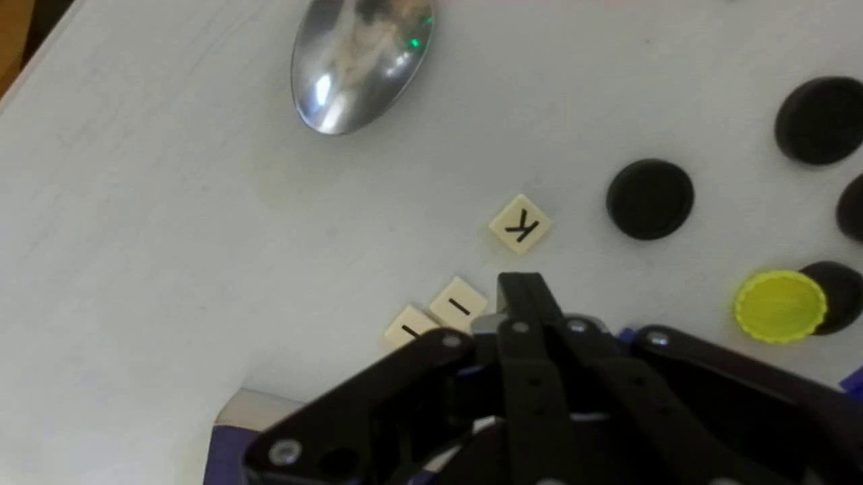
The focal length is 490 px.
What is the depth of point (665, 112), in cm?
18.4
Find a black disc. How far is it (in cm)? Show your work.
Position in the image: (650, 200)
Opposite edges: (619, 229), (681, 167)
Size in pixels = sqrt((681 - 619)**2 + (229 - 167)**2) = 88 px
Real size ~ 3.2 cm
Distance from the camera = focal length * real size / size in pixels = 490 * 3.2 / 88 = 17.8 cm
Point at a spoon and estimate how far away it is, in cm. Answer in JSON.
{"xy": [361, 67], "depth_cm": 15.8}
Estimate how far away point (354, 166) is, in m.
0.19
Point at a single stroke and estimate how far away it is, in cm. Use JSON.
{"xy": [458, 304], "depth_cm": 20.9}
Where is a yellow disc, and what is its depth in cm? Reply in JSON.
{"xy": [780, 307], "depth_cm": 20.3}
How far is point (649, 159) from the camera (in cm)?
18.9
